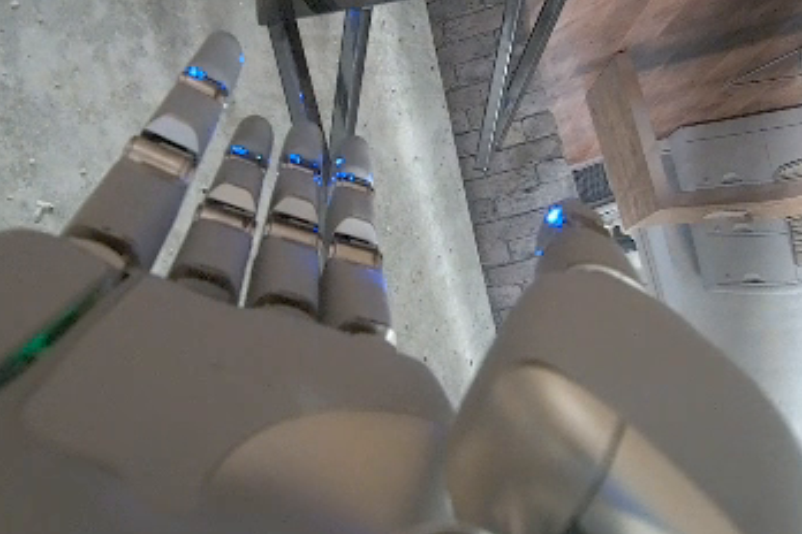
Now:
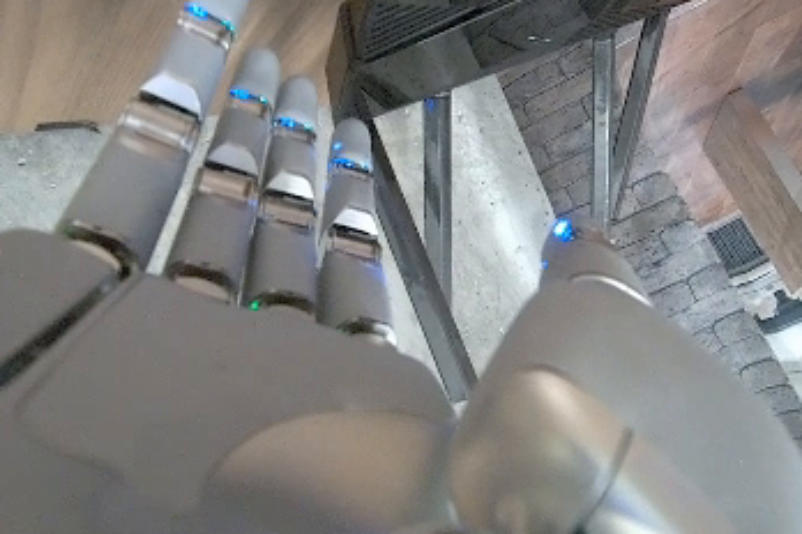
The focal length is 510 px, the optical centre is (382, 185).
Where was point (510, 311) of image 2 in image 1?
[399, 213]
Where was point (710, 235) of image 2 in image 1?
[575, 173]
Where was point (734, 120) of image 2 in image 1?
[615, 78]
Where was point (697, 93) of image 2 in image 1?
[591, 46]
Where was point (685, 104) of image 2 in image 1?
[580, 55]
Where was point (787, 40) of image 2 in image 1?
[671, 15]
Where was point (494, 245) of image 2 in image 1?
[394, 151]
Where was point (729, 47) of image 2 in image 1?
[626, 10]
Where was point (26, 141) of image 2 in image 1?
out of view
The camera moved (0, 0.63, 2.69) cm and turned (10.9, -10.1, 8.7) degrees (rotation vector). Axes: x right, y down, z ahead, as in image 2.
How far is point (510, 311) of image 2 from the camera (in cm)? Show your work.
Match in image 1: (399, 213)
Lens distortion: small, but non-square pixels can throw off triangulation
Depth: about 53.5 cm
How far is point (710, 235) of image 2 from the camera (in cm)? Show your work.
Match in image 1: (575, 173)
Lens distortion: small
Corrected for the turn = (575, 173) rotated by (-10.9, 10.1, -8.7) degrees = (692, 234)
Shift in x = 692 - 710 = -18 px
Pixels from centre = 692 - 382 = 310 px
Depth = (focal length * move right - pixels from centre * move ahead) / shift = (510 * 0 - 310 * 2.69) / (-18) = (0 - 833.9) / (-18) = -833.9 / (-18) = 46.3 cm
